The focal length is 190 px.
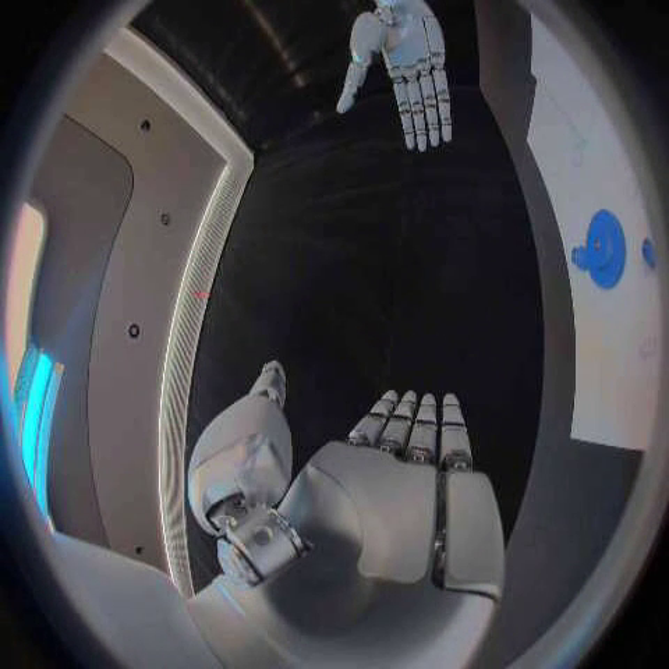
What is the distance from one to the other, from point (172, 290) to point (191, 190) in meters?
0.667

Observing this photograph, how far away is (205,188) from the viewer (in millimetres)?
1131

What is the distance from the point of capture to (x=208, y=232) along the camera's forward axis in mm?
1036

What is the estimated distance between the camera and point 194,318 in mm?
902

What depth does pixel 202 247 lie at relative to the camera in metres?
1.001

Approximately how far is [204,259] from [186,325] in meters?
0.350

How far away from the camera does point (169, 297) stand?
933 millimetres

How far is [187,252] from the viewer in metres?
1.032

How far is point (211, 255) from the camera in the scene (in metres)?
1.006

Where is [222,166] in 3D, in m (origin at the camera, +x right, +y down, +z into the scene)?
(-0.998, -1.180, 1.228)

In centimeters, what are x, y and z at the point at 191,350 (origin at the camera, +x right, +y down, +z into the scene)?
(-81.1, 7.1, 87.7)

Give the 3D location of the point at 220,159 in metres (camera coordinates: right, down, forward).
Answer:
(-1.020, -1.241, 1.212)

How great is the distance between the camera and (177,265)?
0.982 m

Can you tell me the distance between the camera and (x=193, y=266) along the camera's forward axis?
3.146 feet
